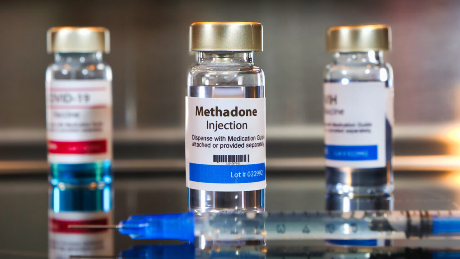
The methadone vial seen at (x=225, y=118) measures 0.02 metres across.
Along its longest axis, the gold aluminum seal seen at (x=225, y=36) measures 0.02 metres.
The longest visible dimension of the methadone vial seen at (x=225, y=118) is 0.05 metres.
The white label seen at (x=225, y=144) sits 0.25 metres from the camera.
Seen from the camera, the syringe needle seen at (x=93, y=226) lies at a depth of 0.24 metres.
